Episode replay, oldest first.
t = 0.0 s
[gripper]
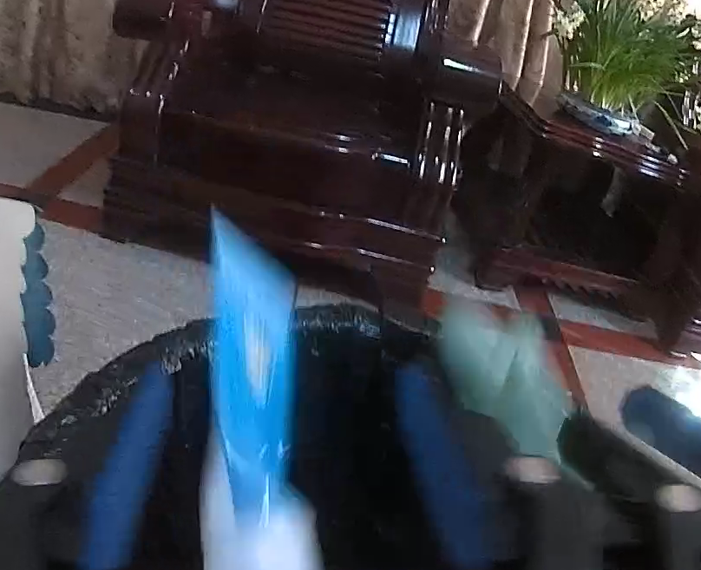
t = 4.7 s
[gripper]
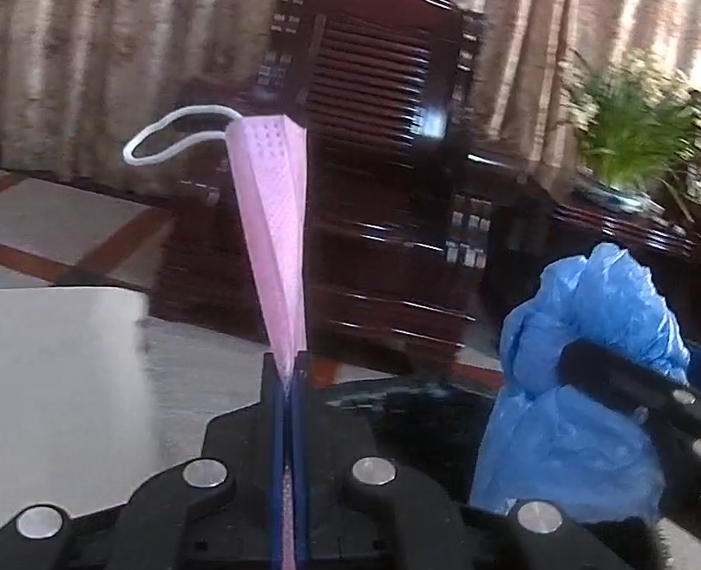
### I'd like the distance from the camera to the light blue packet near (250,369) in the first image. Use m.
0.11m

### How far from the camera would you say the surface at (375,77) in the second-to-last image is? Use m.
1.48m

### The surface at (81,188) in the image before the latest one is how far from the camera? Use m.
1.35m

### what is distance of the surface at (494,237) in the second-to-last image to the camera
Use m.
1.40m

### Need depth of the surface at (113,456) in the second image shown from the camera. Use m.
0.33m

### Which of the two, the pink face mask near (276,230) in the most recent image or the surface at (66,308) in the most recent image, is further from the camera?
the surface at (66,308) in the most recent image

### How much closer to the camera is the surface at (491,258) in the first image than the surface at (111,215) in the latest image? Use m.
0.42m

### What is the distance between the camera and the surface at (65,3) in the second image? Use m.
1.68m

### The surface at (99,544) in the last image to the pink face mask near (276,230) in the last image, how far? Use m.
0.08m

